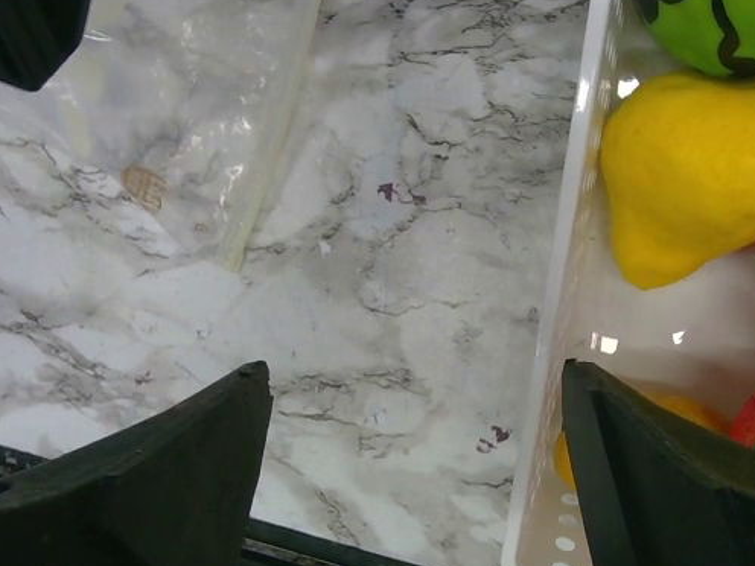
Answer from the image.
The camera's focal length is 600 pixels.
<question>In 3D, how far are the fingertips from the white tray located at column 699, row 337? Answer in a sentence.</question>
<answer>The straight-line distance between the gripper tips and the white tray located at column 699, row 337 is 170 millimeters.</answer>
